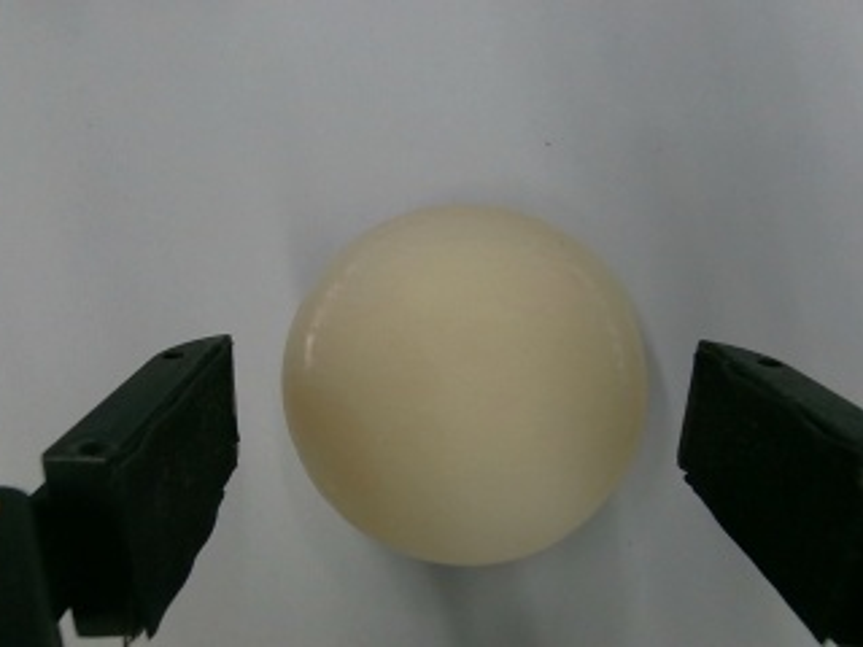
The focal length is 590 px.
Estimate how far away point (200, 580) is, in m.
0.140
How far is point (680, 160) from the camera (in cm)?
13.2
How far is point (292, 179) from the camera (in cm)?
13.8
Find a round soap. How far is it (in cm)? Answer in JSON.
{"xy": [465, 378], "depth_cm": 9.8}
